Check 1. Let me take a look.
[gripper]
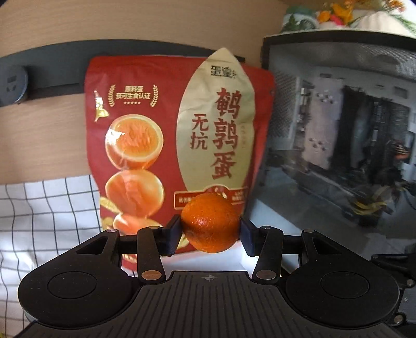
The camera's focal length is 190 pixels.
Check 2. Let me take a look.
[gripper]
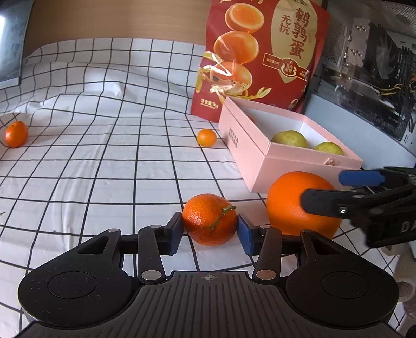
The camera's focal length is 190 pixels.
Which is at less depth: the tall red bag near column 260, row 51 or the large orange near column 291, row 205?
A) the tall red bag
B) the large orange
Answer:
B
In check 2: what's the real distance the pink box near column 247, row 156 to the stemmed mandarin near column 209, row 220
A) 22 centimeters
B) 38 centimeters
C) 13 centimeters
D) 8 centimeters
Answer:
C
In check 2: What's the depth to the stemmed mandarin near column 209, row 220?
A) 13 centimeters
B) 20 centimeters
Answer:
A
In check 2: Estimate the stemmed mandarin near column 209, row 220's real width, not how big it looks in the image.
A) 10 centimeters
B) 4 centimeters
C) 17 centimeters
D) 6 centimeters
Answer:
B
